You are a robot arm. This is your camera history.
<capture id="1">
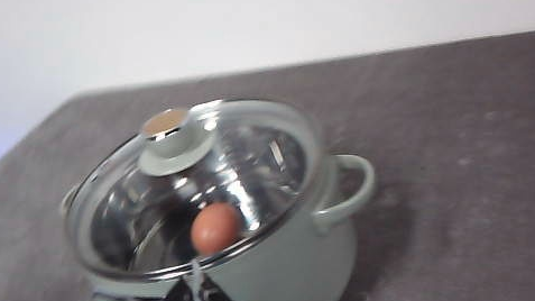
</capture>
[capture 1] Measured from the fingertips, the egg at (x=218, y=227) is 33 cm away.
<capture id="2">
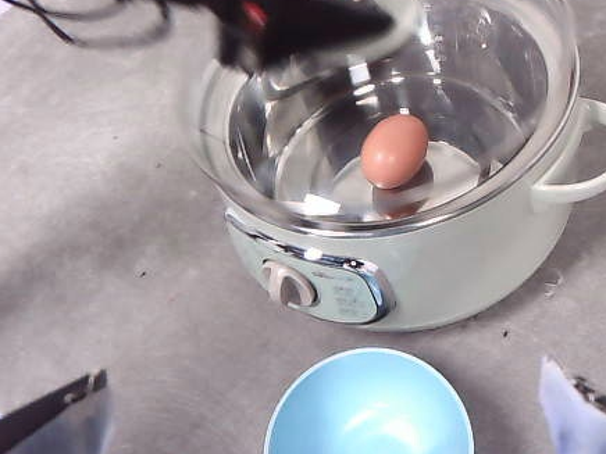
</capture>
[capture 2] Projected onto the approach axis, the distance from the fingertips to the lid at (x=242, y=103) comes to 34 cm.
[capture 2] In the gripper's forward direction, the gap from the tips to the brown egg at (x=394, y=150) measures 31 cm.
